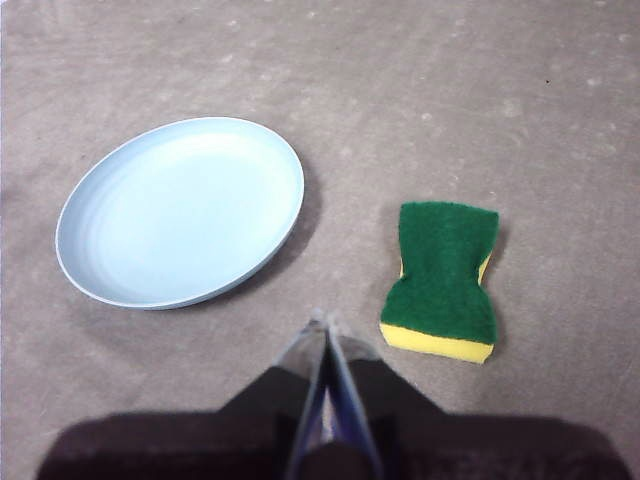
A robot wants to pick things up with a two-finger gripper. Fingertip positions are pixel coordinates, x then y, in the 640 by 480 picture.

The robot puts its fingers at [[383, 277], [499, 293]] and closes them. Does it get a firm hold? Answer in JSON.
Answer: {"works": true}

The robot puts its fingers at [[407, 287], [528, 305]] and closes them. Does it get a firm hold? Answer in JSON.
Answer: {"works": false, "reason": "finger_hits_object"}

